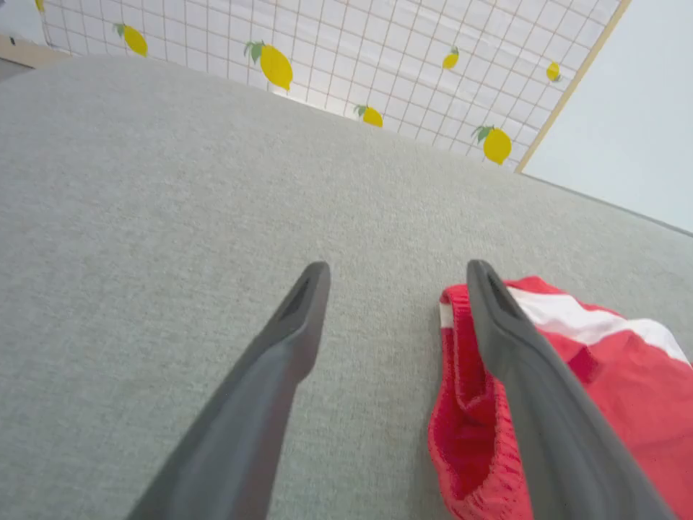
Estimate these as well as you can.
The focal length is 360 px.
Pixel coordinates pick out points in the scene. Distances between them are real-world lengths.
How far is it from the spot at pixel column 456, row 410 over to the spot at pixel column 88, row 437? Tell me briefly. The distance is about 0.168m.
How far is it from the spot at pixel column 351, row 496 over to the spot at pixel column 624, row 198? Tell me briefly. The distance is about 1.367m.
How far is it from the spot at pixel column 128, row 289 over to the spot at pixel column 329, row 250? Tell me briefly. The distance is about 0.117m.
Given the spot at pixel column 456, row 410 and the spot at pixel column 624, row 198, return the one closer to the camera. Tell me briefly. The spot at pixel column 456, row 410 is closest.
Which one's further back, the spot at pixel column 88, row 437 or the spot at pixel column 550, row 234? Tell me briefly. The spot at pixel column 550, row 234 is more distant.
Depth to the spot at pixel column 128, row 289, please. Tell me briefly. It's 0.200m away.
